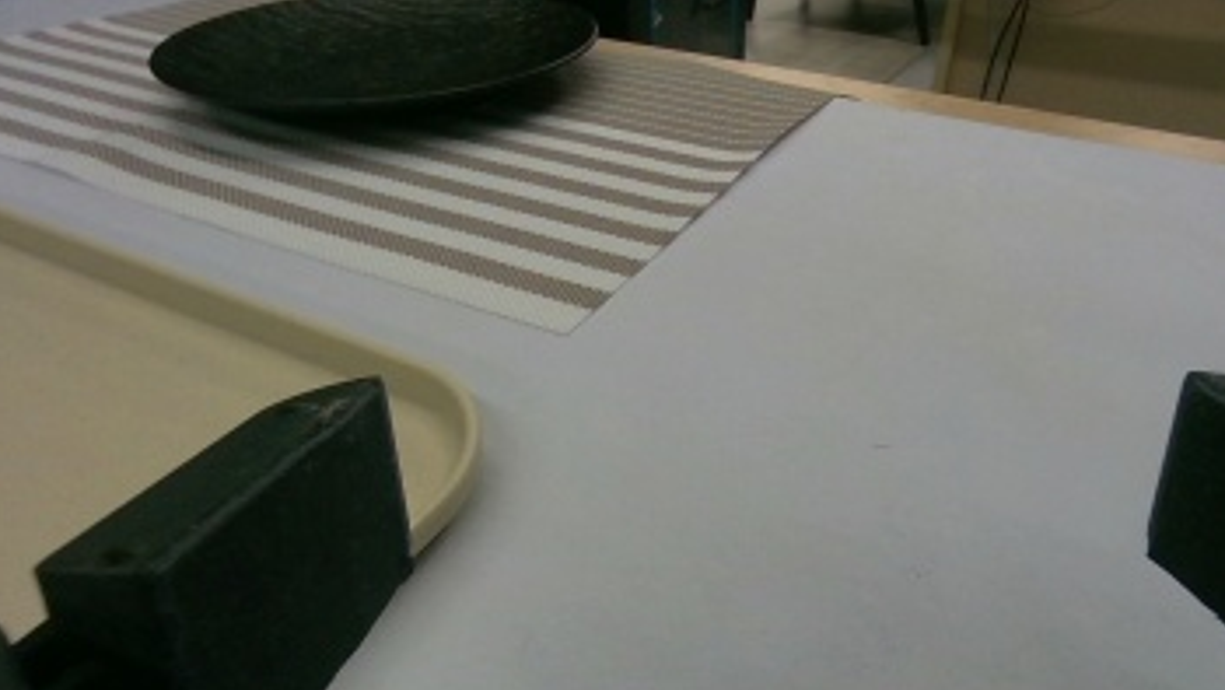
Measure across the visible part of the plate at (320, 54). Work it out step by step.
Actual span ~ 20.2 cm
Opposite edges: (152, 64), (592, 38)
Span in the image = sqrt((592 - 152)**2 + (64 - 38)**2) = 441 px
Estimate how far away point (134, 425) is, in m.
0.188
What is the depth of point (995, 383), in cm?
21.2
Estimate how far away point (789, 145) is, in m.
0.343
